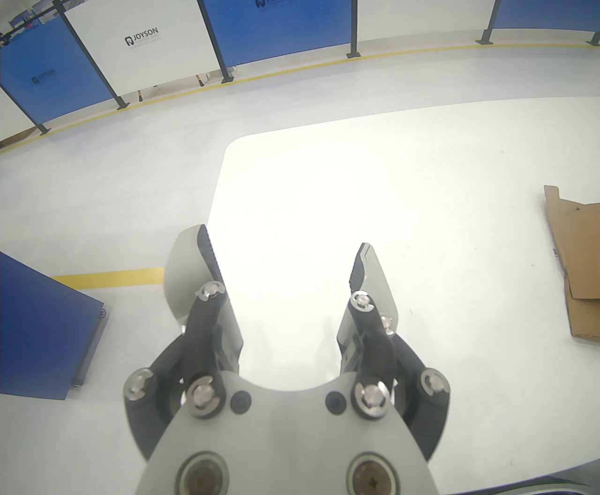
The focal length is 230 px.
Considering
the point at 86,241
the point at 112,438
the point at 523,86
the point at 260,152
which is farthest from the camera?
the point at 523,86

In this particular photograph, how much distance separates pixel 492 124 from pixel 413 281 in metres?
0.404

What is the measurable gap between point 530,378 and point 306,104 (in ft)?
7.554

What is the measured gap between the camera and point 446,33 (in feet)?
7.131

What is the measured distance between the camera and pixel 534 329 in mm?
219

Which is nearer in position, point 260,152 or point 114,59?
point 260,152

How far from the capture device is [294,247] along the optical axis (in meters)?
0.328

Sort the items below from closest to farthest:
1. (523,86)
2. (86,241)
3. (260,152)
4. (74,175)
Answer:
1. (260,152)
2. (86,241)
3. (523,86)
4. (74,175)

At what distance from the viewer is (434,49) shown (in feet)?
7.387

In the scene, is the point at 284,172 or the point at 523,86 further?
the point at 523,86

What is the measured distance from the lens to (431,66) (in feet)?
6.752

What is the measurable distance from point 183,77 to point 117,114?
3.249 feet

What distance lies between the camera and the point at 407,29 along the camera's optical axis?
2194 millimetres

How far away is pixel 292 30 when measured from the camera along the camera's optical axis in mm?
2273

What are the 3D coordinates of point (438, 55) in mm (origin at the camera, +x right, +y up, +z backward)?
(1536, 2002, -2176)

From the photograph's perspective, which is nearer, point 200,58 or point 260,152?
point 260,152

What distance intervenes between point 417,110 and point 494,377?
1.671 ft

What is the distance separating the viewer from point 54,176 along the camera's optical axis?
2.081 m

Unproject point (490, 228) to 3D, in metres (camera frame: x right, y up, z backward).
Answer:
(0.271, 0.025, -0.294)

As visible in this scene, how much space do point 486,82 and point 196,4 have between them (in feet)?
9.207

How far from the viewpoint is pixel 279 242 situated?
13.32 inches

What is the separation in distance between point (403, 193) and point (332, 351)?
10.35 inches

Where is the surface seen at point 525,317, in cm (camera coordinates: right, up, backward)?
(25.5, -7.7, -22.7)
